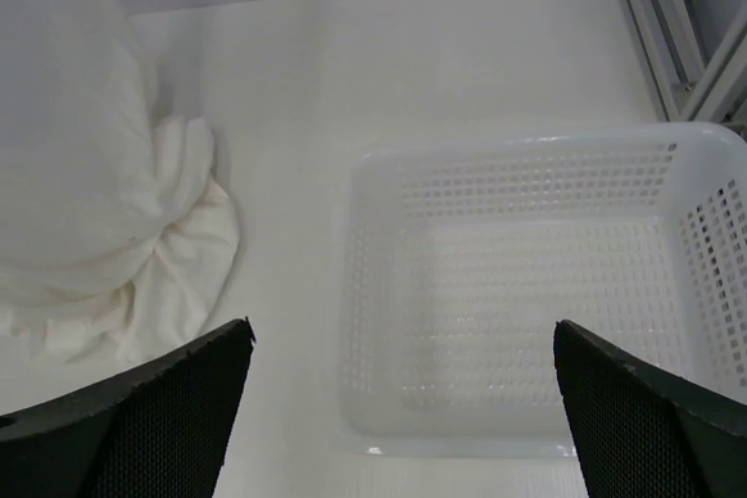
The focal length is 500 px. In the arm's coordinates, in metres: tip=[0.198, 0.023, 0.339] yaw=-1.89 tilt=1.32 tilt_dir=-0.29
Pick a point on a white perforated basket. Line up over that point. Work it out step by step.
White perforated basket: pixel (637, 234)
Where the gripper would land: (448, 439)
Offset right in the picture ≈ 0.195 m
Offset up in the picture ≈ 0.189 m
Picture right, in the arm's axes = (cos(yaw), sin(yaw)) = (cos(-1.89), sin(-1.89)) = (-0.314, -0.949)
Picture up, in the arm's axes = (-sin(yaw), cos(yaw)) = (0.949, -0.314)
Move = offset right × picture right + offset up × picture up = 0.195 × (-0.314, -0.949) + 0.189 × (0.949, -0.314) = (0.118, -0.244) m
Target = tip + move = (0.198, 0.023) + (0.118, -0.244) = (0.316, -0.221) m
Distance to move = √(0.118² + (-0.244)²) = 0.271 m
Lined up before moving (within 0.02 m)? 0.271 ≥ 0.02, so no
